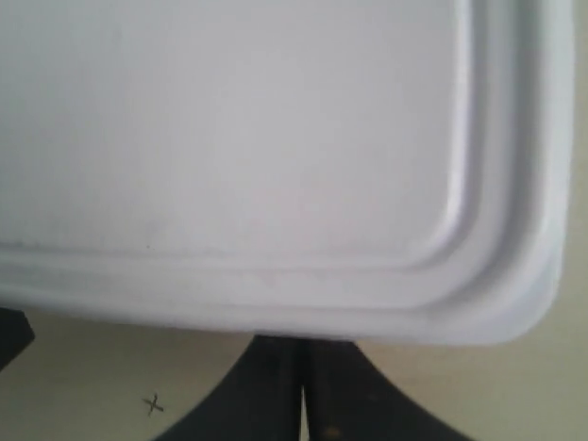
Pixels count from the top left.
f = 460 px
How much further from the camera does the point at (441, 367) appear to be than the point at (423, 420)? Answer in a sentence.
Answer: Depth-wise, the point at (441, 367) exceeds the point at (423, 420) by 8.4 cm.
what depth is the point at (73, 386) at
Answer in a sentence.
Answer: The camera sees the point at (73, 386) at a depth of 22.0 cm.
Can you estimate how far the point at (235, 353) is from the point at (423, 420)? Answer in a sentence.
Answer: The distance from the point at (423, 420) to the point at (235, 353) is 12.6 cm.
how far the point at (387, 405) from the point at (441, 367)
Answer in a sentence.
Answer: The distance of the point at (387, 405) from the point at (441, 367) is about 8.7 cm.
